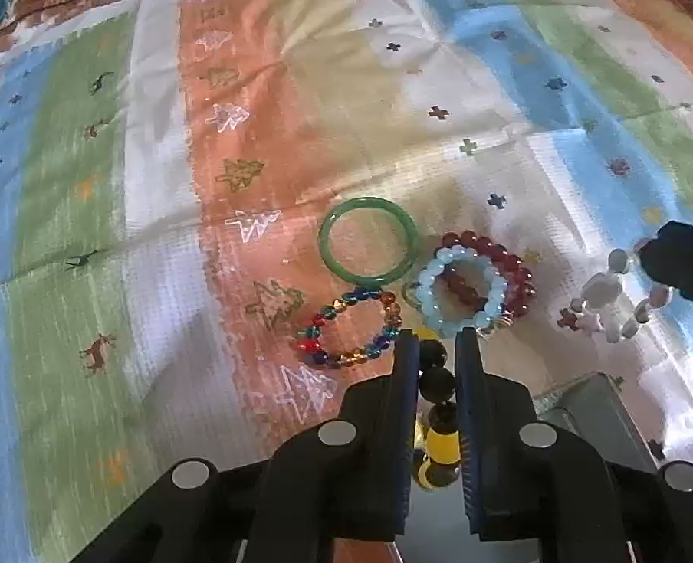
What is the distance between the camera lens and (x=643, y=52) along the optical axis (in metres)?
0.491

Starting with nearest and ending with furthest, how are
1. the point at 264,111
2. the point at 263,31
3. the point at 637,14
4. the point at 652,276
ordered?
the point at 652,276, the point at 264,111, the point at 263,31, the point at 637,14

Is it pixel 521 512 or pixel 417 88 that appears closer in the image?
pixel 521 512

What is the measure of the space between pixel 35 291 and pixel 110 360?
0.100 metres

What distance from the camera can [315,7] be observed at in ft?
1.644

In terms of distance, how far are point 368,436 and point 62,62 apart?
0.615m

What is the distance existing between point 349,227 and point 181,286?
5.27 inches

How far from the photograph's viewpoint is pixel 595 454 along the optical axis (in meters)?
0.068

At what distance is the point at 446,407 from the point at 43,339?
32.1 centimetres

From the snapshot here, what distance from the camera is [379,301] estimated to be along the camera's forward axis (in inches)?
12.97

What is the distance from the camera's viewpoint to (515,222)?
0.354 metres

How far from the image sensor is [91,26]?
50.7 cm

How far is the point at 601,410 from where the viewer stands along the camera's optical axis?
231 mm

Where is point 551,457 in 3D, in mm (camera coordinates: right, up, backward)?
(33, -31, -70)

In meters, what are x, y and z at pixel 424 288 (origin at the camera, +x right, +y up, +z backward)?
(0.054, -0.005, -0.324)

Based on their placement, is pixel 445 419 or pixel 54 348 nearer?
pixel 445 419

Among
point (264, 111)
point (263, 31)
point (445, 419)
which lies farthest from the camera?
point (263, 31)

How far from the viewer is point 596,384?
0.228 m

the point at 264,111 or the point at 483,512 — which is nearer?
the point at 483,512

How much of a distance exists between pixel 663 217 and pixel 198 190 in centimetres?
41.4

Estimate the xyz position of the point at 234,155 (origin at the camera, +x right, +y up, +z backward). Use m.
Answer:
(-0.100, 0.107, -0.395)

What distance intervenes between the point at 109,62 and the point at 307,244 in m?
0.359

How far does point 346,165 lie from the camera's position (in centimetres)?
38.0
